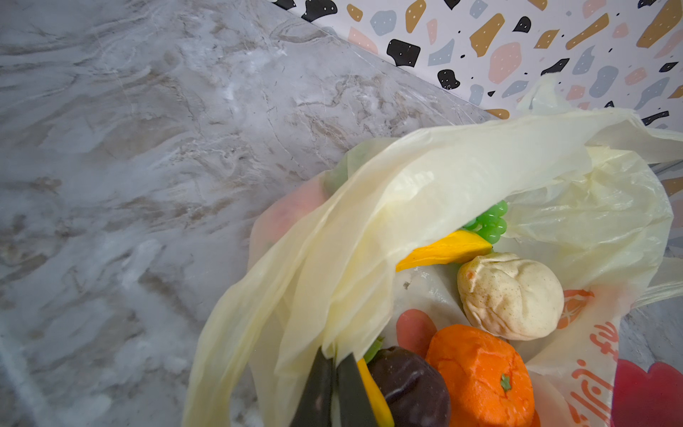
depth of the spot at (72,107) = 0.16 m
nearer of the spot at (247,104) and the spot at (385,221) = The spot at (385,221)
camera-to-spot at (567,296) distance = 0.22 m
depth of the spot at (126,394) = 0.12 m
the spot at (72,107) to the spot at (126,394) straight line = 0.18 m
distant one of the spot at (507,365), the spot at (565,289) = The spot at (565,289)
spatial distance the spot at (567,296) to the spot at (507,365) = 0.12 m
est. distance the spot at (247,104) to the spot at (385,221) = 0.19 m
